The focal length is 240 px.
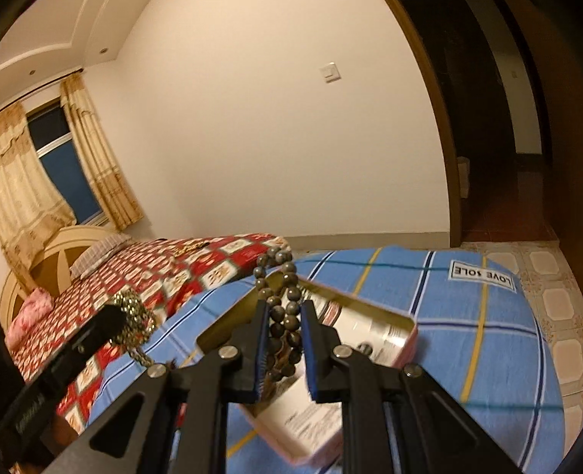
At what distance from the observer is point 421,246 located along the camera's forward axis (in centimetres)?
123.1

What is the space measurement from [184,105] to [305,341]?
193.7 cm

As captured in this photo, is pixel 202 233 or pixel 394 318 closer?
pixel 394 318

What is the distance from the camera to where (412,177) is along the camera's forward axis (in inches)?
41.77

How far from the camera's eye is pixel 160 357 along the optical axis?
0.921 ft

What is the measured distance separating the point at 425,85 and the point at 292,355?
1.172 meters

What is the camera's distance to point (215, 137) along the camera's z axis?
5.001 ft

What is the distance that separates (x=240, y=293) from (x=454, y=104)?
103.86 inches

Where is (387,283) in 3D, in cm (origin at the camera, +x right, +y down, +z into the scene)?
(11.6, 5.5, 26.4)

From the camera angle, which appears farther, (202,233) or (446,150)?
(202,233)

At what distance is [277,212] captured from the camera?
1.648m

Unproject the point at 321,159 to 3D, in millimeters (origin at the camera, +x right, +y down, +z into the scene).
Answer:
(170, -437, 1262)

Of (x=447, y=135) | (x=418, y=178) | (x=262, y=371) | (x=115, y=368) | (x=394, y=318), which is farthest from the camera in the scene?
(x=418, y=178)

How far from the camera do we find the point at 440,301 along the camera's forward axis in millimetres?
207

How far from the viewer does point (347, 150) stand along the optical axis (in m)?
1.162

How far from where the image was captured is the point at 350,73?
908mm

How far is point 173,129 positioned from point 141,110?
1.955 ft

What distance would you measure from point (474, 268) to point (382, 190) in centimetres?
104.6

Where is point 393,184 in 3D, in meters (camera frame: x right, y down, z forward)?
(0.538, -0.283, 1.136)

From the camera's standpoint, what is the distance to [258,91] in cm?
118.1

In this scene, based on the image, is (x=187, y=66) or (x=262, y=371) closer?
(x=262, y=371)

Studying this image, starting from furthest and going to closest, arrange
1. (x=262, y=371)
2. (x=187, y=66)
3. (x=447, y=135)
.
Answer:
(x=187, y=66)
(x=447, y=135)
(x=262, y=371)

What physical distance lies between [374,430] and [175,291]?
517 mm
